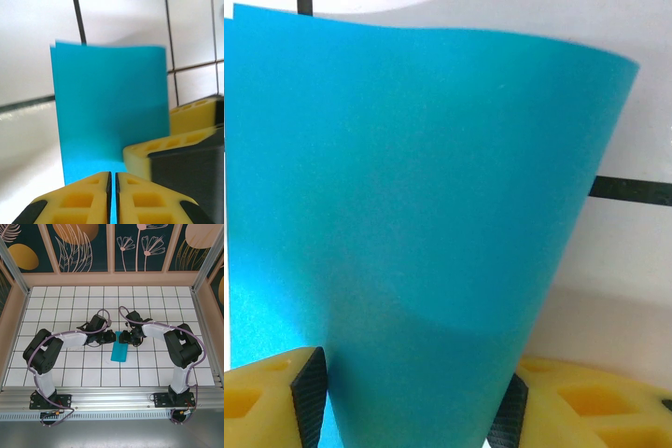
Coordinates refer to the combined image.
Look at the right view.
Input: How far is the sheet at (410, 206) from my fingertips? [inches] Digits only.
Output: 1.8
